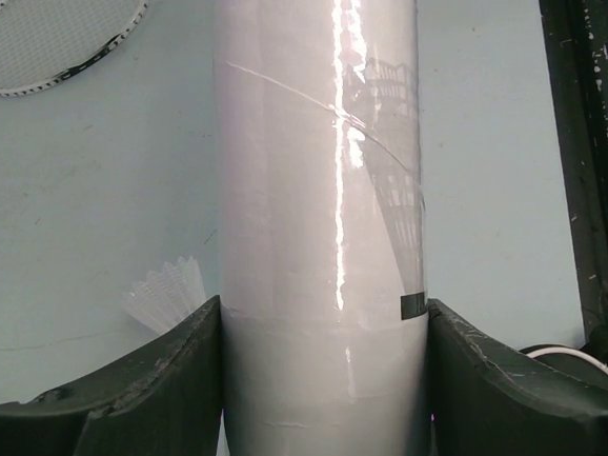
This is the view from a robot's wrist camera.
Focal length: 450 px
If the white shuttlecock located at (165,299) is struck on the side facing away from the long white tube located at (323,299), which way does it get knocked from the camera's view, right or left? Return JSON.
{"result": "right"}
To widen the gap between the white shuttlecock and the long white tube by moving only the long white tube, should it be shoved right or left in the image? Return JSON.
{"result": "right"}
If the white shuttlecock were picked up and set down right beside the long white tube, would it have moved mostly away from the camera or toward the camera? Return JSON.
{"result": "toward the camera"}
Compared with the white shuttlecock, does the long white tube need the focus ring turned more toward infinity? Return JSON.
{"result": "no"}
